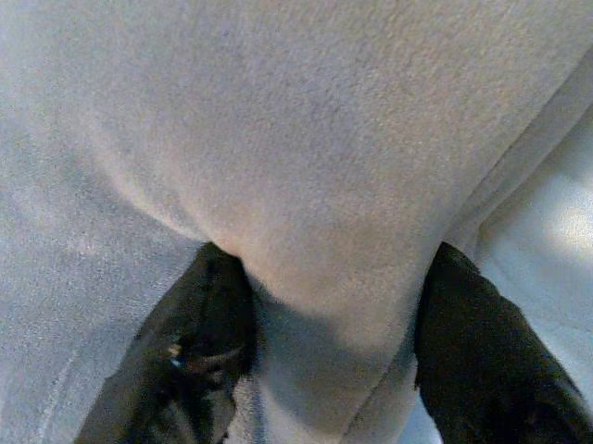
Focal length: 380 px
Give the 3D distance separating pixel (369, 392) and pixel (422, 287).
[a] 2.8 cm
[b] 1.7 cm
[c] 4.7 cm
a
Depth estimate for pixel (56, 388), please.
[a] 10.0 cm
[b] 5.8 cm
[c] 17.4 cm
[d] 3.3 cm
a
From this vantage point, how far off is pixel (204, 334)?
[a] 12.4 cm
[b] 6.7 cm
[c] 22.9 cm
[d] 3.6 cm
b
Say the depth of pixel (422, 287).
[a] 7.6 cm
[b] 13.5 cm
a
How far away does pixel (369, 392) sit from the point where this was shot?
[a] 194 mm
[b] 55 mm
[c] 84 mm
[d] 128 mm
c
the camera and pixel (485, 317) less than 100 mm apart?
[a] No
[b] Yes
b
